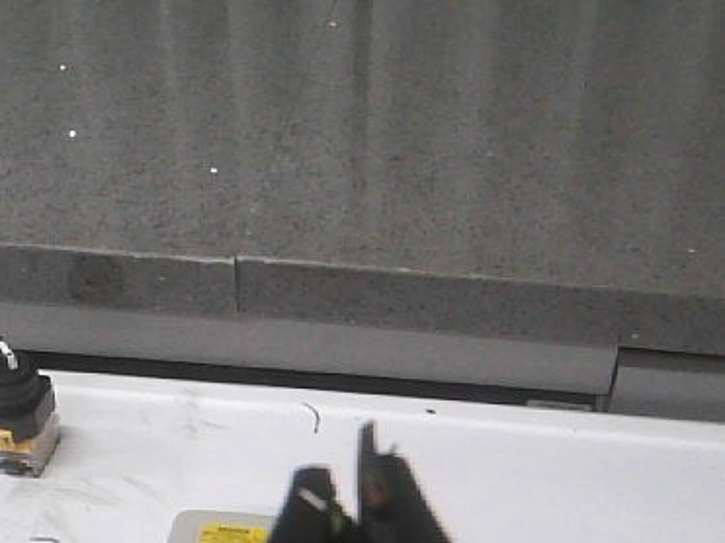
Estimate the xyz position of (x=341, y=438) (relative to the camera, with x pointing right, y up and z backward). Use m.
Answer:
(-0.013, -0.097, -0.560)

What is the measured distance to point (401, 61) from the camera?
2.709 ft

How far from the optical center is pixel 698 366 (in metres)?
0.573

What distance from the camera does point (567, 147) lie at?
0.688 metres

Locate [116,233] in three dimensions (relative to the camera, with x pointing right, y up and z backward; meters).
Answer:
(-0.144, 0.022, -0.560)

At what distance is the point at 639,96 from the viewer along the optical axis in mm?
776

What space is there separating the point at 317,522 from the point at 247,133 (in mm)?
612

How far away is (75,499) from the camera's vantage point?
1.670 ft

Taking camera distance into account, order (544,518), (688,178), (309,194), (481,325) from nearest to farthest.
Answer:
(544,518) → (481,325) → (309,194) → (688,178)

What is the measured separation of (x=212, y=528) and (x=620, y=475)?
241mm

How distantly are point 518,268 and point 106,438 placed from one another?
0.255 m

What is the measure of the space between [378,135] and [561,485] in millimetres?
286

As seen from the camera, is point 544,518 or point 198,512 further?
point 544,518

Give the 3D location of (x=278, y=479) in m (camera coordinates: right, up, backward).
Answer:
(-0.046, -0.115, -0.530)

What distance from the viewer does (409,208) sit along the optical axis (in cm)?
60.2

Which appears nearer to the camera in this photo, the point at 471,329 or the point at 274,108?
the point at 471,329

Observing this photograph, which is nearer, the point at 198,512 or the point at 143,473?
the point at 198,512

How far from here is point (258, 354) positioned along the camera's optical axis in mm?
595

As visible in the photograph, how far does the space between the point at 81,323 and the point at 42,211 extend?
0.234 ft

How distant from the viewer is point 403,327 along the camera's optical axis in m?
0.558

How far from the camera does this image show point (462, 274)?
538mm

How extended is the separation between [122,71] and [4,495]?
387 mm

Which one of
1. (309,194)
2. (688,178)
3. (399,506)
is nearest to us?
(399,506)
